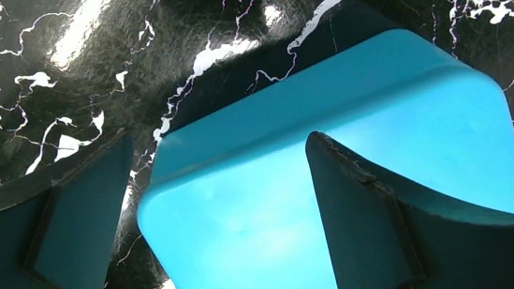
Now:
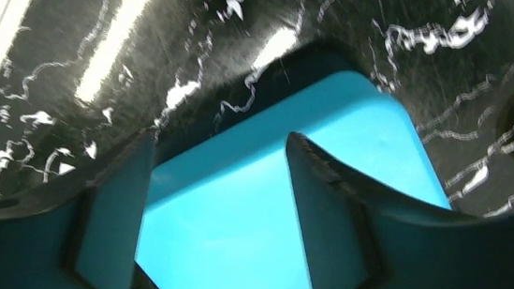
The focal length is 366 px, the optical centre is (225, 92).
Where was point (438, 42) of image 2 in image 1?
[507, 14]
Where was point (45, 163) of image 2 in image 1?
[42, 134]
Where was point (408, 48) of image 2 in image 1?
[473, 17]
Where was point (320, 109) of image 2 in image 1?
[390, 82]
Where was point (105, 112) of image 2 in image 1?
[118, 76]
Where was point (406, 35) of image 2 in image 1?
[474, 3]
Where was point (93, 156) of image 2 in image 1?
[100, 128]
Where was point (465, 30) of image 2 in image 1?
out of view
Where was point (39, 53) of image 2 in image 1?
[41, 0]
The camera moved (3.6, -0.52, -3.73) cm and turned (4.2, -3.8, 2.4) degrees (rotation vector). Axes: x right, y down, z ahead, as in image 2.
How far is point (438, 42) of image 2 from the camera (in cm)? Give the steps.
Same point in image 1: (507, 14)
Lens distortion: small
Corrected for the turn = (507, 14) rotated by (-4.2, 3.8, -2.4) degrees = (540, 25)
Disparity in x = 540 - 438 = 102 px
Pixels from centre = 540 - 225 = 315 px
Depth = (focal length * move right - pixels from centre * move ahead) / disparity = (366 * 3.6 - 315 * (-3.73)) / 102 = (1317.6 - (-1174.95)) / 102 = 2492.55 / 102 = 24.4 cm
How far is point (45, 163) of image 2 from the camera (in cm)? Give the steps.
Same point in image 1: (42, 134)
Lens distortion: small
Corrected for the turn = (42, 134) rotated by (-4.2, 3.8, -2.4) degrees = (72, 167)
Disparity in x = 72 - 45 = 27 px
Pixels from centre = 72 - 225 = -153 px
Depth = (focal length * move right - pixels from centre * move ahead) / disparity = (366 * 3.6 - (-153) * (-3.73)) / 27 = (1317.6 - 570.69) / 27 = 746.91 / 27 = 27.7 cm
